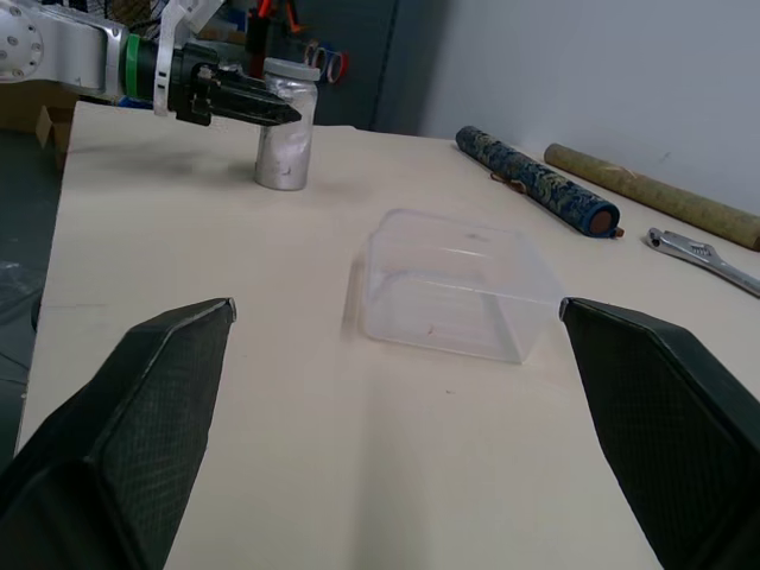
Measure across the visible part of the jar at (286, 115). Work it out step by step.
Actual size ≈ 11.6 cm
Endpoints: (277, 189), (293, 62)
Apparent size = √((293 - 277)² + (189 - 62)²) = 128 px
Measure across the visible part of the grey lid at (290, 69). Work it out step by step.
Actual size ≈ 4.8 cm
Endpoints: (264, 64), (319, 75)
Apparent size = √((319 - 264)² + (75 - 64)²) = 56 px
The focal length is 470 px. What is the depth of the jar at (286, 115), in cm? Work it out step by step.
Depth = focal length · actual size / apparent size = 470 · 11.6 / 128 = 42.6 cm
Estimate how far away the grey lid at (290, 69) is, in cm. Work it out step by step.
Depth = focal length · actual size / apparent size = 470 · 4.8 / 56 = 40.3 cm
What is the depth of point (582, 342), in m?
0.09
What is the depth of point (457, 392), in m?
0.24
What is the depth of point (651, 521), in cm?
7.1
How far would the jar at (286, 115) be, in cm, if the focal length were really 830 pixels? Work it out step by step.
Depth = focal length · actual size / apparent size = 830 · 11.6 / 128 = 75.2 cm
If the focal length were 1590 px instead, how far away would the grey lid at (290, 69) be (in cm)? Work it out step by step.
Depth = focal length · actual size / apparent size = 1590 · 4.8 / 56 = 136.3 cm
